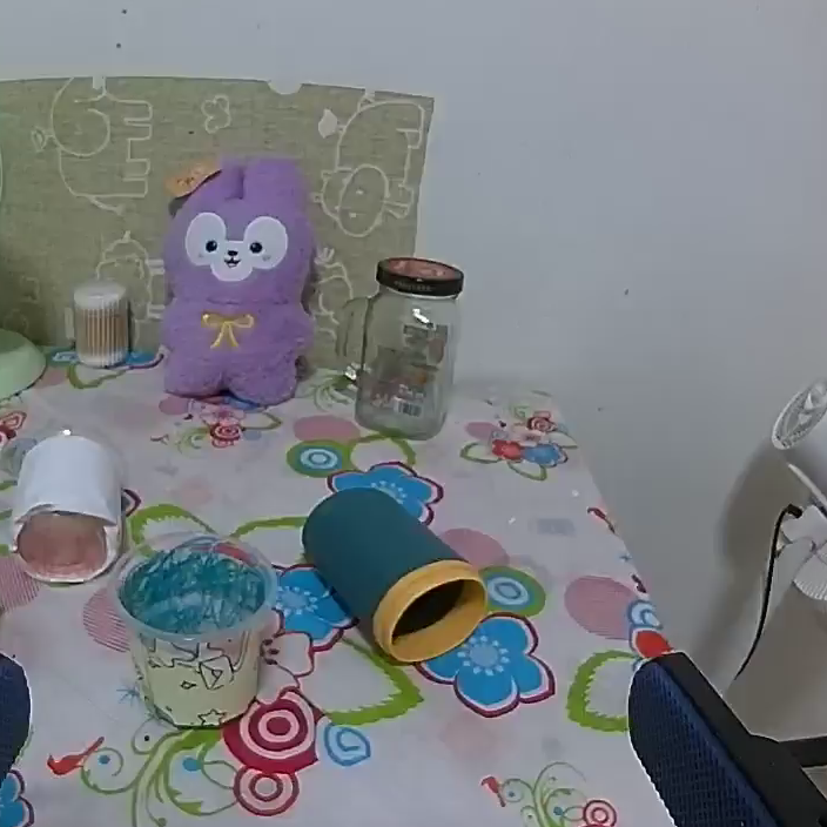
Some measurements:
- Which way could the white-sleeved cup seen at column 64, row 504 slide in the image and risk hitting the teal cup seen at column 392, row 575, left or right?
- Right.
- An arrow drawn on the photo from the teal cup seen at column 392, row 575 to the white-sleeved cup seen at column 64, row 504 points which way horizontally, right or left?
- Left.
